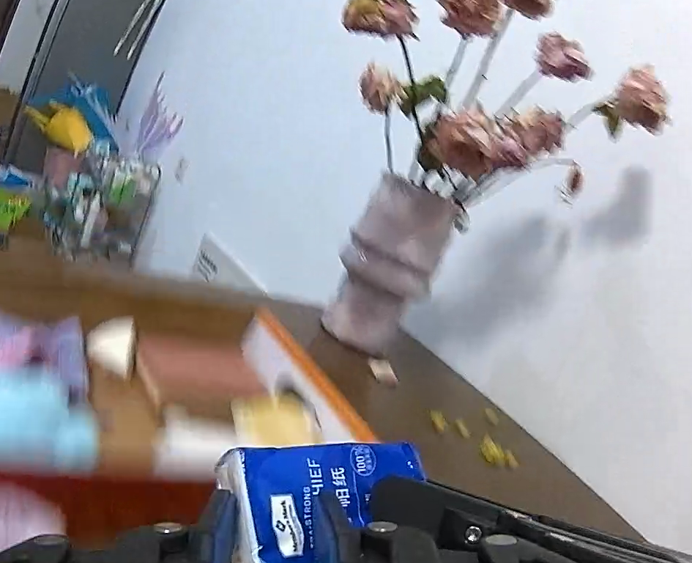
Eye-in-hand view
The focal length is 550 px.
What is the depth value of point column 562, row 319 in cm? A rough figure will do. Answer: Approx. 77 cm
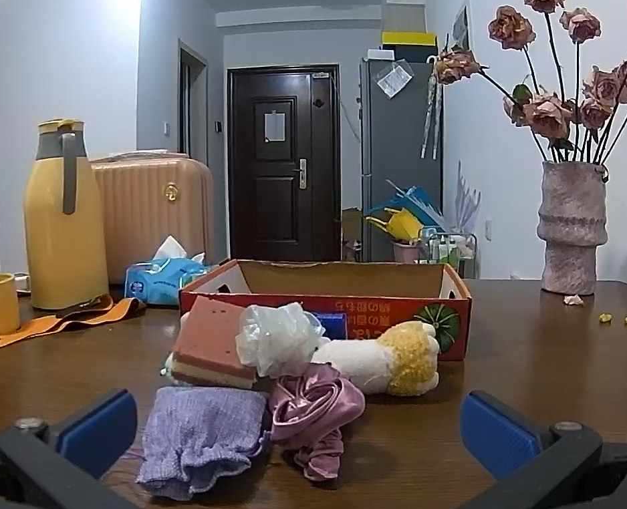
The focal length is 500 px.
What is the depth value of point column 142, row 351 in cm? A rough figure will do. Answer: Approx. 56 cm
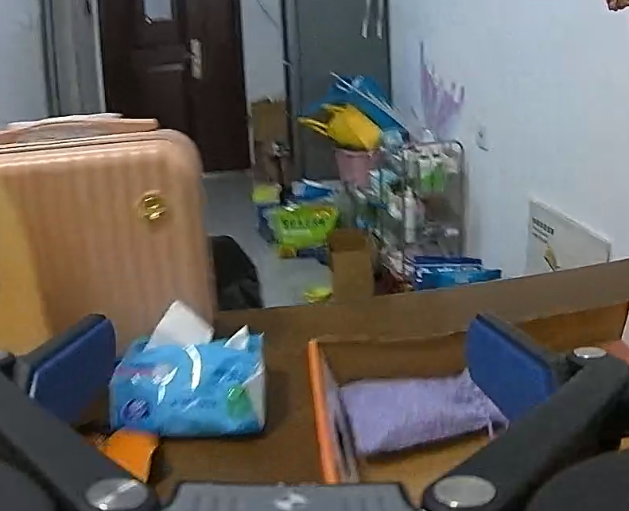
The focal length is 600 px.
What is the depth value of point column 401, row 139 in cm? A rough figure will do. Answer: Approx. 245 cm
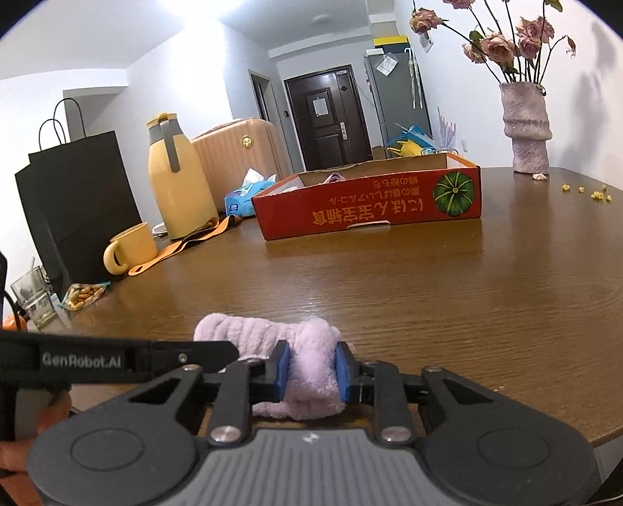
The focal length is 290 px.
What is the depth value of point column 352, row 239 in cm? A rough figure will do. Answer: Approx. 36 cm
